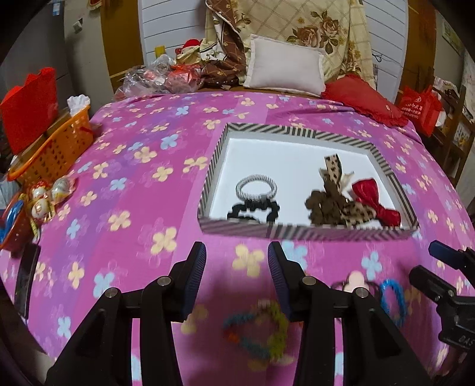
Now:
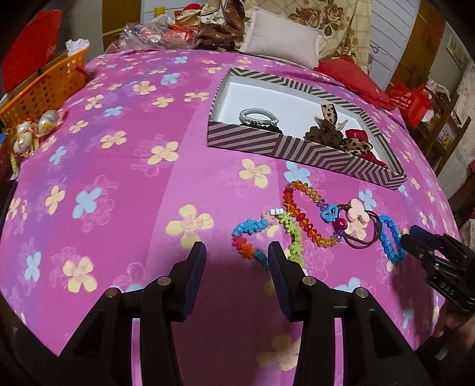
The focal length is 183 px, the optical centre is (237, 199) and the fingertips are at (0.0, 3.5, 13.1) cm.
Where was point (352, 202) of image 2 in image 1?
[351, 277]
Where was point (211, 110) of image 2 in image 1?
[203, 195]
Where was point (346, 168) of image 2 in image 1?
[349, 237]
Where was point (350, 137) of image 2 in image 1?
[355, 196]
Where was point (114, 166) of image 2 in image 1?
[122, 253]
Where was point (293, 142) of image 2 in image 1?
[285, 228]
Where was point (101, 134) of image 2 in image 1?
[108, 213]
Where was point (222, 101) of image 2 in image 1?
[218, 173]
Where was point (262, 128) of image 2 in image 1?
[257, 207]
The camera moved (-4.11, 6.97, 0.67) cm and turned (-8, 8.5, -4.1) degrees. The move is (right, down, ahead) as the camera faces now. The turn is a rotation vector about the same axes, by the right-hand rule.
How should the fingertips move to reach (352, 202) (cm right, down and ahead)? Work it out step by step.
In image 1: (351, 277)
Lens distortion: too large to triangulate
Depth by eye ≈ 19.1 cm
Right of the camera ≈ 14.0 cm
Down from the camera ≈ 0.4 cm
Offset = (right, down, depth) − fingertips = (14.0, 0.4, 19.1) − (0.0, 3.5, 13.1) = (14.0, -3.1, 6.0) cm
If I closed now, would that point be between the fingertips? no
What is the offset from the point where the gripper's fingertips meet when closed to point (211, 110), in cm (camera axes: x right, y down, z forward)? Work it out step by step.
In image 1: (203, 195)
Lens distortion: too large to triangulate
Depth by eye ≈ 18.9 cm
Right of the camera ≈ -3.0 cm
Down from the camera ≈ -10.1 cm
Offset = (right, down, depth) − fingertips = (-3.0, -10.1, 18.9) − (0.0, 3.5, 13.1) = (-3.0, -13.6, 5.8) cm
If I closed now, would that point be between the fingertips? no
